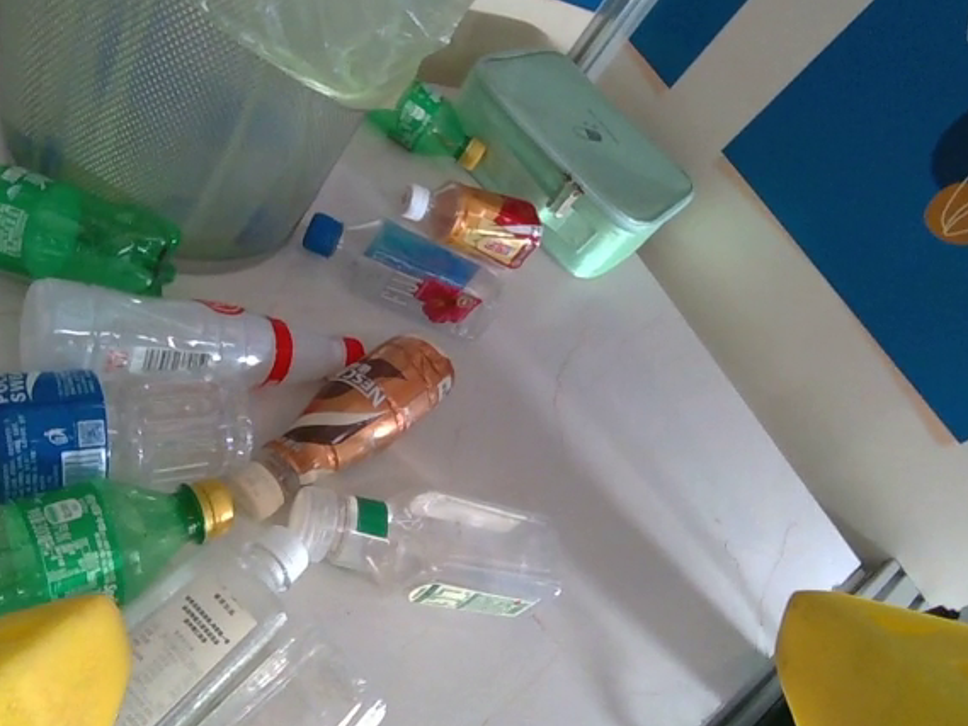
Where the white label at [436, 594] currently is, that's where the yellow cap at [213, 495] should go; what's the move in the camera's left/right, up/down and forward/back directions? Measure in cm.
11.3cm right; 6.6cm down; 4.9cm forward
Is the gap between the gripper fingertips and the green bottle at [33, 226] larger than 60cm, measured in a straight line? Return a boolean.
False
